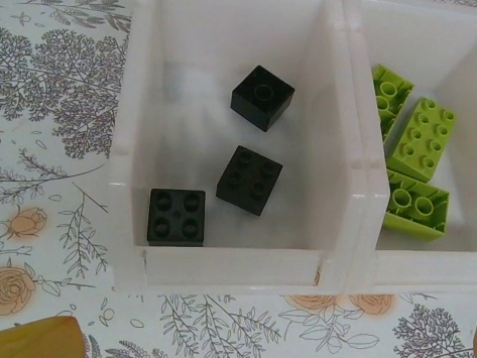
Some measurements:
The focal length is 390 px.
If the hand sits mid-frame, which side of it, right or left, has more room to spare because of the green lego at (421, 147)? Answer: Left.
Reading the photo as a north-up map, which of the green lego at (421, 147) or the lime green brick at (393, 90) would you reach first when walking in from its northern edge? Answer: The lime green brick.
